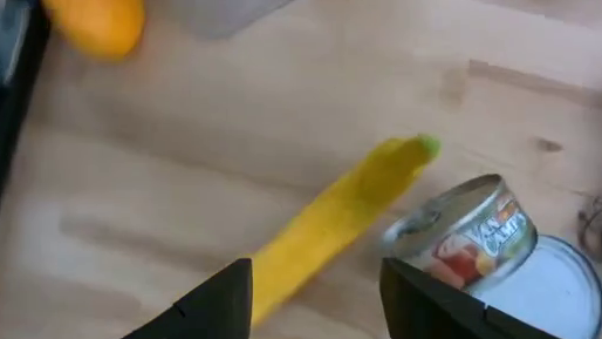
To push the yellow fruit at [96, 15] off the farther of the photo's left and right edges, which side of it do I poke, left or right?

left

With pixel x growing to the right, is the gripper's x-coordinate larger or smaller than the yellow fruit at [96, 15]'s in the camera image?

larger

